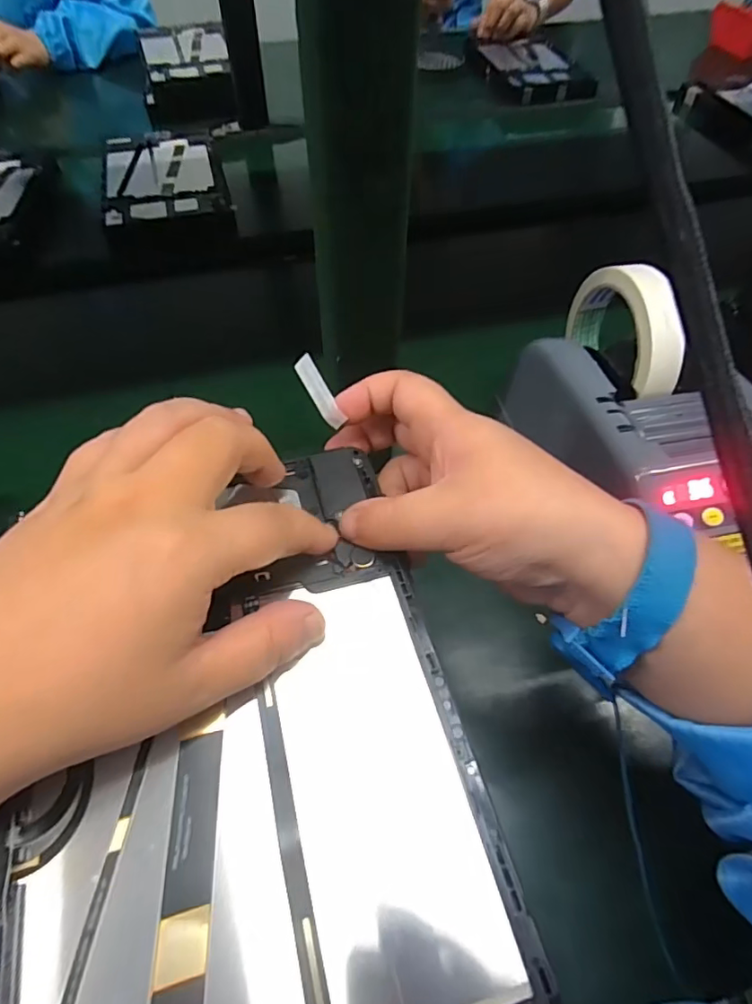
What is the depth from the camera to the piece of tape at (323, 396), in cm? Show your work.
Edge pixels: (299, 358), (340, 428)
Real size parallel to the image plane ≈ 3.6 cm
Apparent size = √((340 − 299)² + (428 − 358)²) = 81 px
Focal length ≈ 530 px
Depth = focal length × real size ÷ apparent size = 530 × 3.6 ÷ 81 = 23.6 cm
